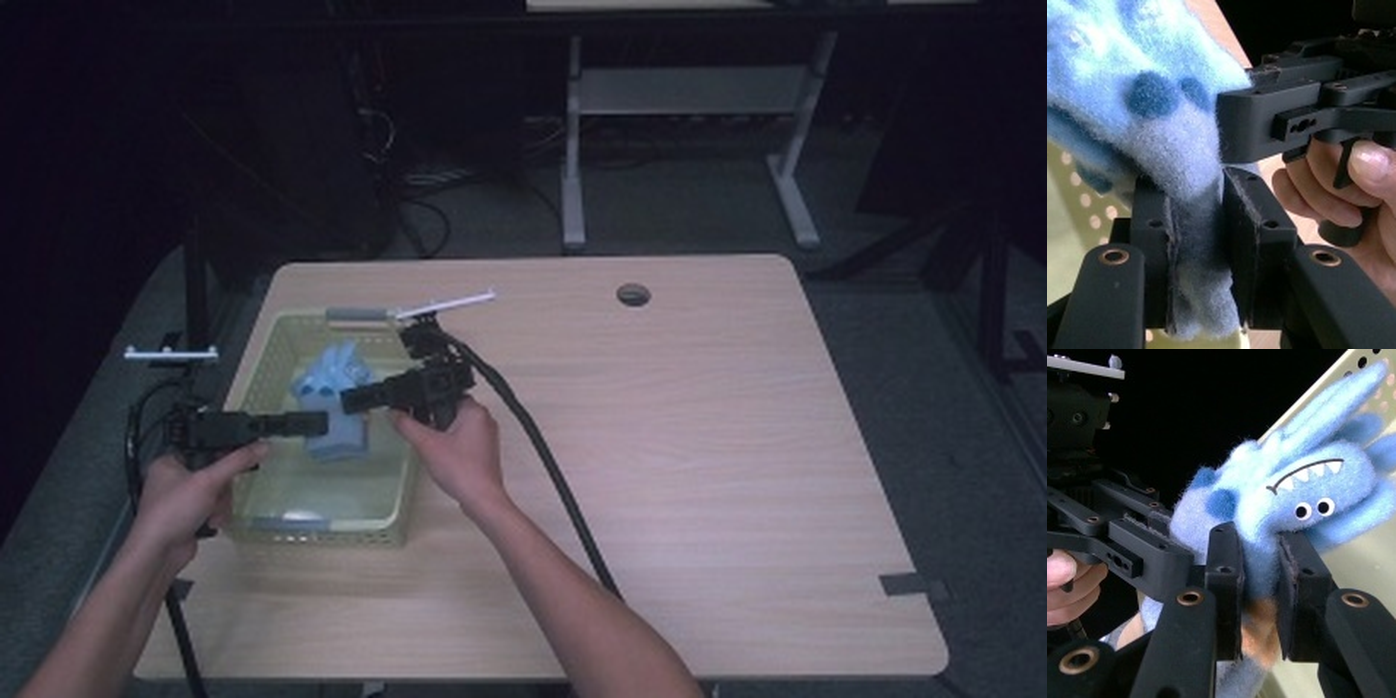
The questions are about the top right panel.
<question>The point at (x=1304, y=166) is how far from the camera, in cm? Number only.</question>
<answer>20.8</answer>
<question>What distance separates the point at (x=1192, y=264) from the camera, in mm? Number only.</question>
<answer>93</answer>
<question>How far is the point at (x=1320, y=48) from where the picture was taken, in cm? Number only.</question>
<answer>19.6</answer>
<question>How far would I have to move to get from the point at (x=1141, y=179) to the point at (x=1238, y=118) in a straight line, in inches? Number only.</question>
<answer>1.6</answer>
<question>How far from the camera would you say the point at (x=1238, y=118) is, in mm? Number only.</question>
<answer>119</answer>
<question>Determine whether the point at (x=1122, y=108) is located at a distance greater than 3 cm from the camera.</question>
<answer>yes</answer>
